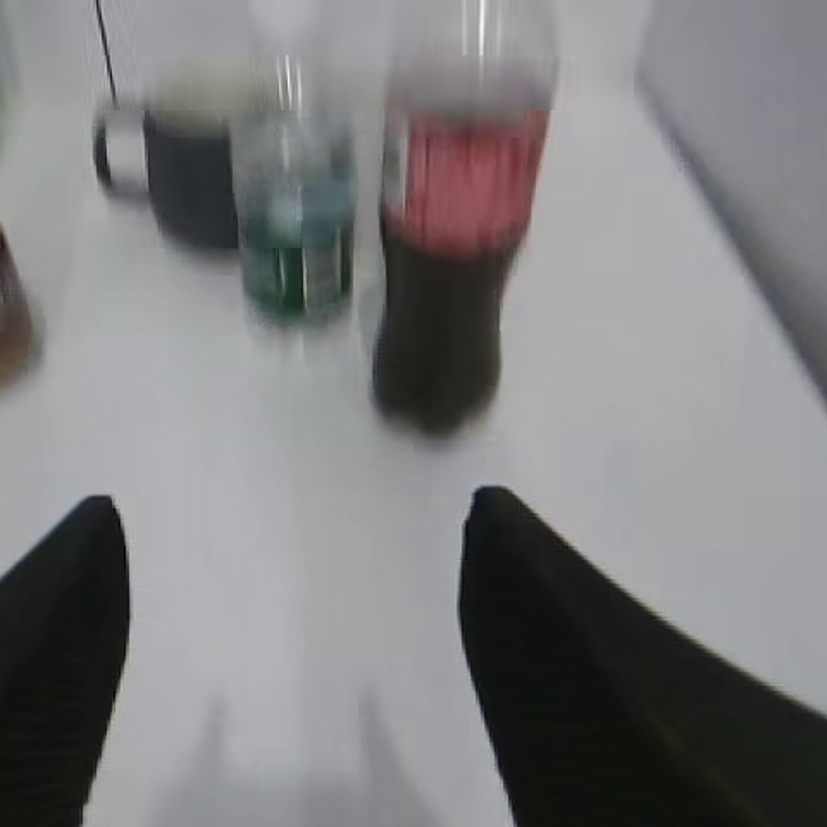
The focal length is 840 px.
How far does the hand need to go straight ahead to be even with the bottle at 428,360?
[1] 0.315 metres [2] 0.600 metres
1
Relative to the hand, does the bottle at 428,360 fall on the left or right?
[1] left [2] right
2
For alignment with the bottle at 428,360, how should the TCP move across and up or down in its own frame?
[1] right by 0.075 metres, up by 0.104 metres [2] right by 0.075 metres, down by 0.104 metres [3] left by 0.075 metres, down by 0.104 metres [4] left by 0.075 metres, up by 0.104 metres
2
